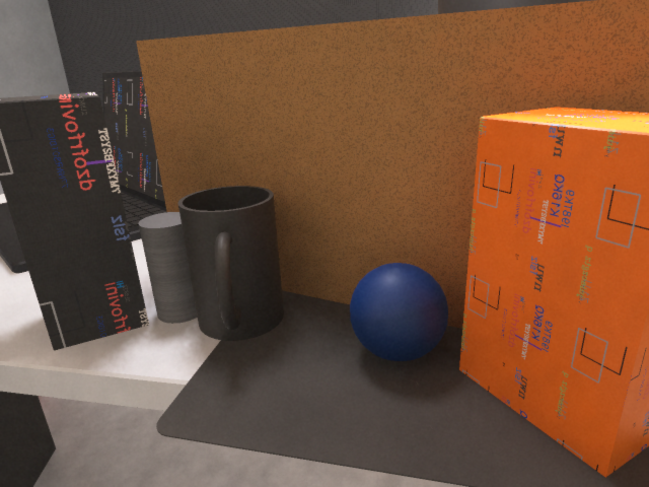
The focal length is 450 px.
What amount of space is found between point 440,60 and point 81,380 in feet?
1.08

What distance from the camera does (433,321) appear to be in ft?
0.93

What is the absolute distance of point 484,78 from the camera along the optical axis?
0.922 ft

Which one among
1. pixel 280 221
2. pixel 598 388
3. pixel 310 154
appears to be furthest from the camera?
pixel 280 221

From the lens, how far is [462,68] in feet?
0.93

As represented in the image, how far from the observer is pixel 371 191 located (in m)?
0.34

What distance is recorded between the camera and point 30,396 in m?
1.32

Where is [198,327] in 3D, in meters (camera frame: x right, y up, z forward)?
(-0.103, -0.068, 0.369)

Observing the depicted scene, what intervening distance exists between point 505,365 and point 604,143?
0.447 ft

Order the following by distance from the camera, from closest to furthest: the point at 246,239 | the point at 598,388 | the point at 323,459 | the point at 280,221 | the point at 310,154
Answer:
the point at 598,388 < the point at 323,459 < the point at 246,239 < the point at 310,154 < the point at 280,221

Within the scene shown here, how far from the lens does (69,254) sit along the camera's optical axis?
329 millimetres

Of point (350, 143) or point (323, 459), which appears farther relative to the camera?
point (350, 143)

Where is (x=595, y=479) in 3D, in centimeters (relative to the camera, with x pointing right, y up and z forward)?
(13.2, -11.5, 22.1)

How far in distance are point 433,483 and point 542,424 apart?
1173 millimetres

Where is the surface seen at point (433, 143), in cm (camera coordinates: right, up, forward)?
(7.4, 6.8, 30.9)

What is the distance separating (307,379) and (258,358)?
4.4 centimetres

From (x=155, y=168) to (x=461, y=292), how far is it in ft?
1.62

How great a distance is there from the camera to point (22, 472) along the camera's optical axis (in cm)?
126.0

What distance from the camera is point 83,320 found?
348mm

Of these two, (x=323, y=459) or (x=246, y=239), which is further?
(x=246, y=239)

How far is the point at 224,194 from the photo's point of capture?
372mm

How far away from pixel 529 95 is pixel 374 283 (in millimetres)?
148
